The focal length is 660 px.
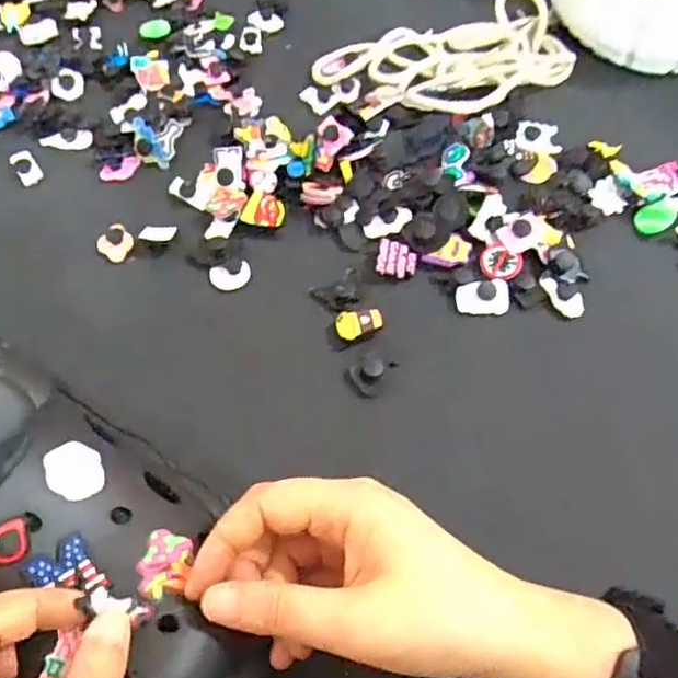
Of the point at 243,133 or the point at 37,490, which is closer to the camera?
the point at 37,490

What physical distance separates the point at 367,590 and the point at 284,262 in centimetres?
23.4

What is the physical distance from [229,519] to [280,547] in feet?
0.104

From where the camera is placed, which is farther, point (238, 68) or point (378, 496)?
point (238, 68)

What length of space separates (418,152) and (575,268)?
132mm

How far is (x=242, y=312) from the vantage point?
15.84 inches

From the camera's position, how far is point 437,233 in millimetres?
412

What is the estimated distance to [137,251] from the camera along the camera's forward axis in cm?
41.9

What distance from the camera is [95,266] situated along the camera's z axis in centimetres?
41.4

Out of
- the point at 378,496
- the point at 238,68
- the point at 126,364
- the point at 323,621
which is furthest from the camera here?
the point at 238,68

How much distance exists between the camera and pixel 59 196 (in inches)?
17.57

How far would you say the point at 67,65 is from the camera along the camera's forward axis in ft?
1.663

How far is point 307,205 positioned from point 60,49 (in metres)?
0.253

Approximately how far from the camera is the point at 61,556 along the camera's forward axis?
0.245 m

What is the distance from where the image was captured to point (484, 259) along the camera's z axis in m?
0.412

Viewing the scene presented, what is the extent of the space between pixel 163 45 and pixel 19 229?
198 mm

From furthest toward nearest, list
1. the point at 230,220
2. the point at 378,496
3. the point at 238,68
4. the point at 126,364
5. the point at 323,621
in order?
the point at 238,68, the point at 230,220, the point at 126,364, the point at 378,496, the point at 323,621

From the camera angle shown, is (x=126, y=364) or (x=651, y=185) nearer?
(x=126, y=364)

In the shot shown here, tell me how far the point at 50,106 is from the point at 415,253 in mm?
294

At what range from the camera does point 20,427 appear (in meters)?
0.244

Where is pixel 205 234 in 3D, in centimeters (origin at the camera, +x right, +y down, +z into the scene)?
(-8.5, -6.6, 42.2)

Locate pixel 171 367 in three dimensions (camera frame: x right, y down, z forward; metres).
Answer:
(-0.099, 0.017, 0.388)

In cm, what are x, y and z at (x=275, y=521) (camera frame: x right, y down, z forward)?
(-2.4, 7.0, 25.2)
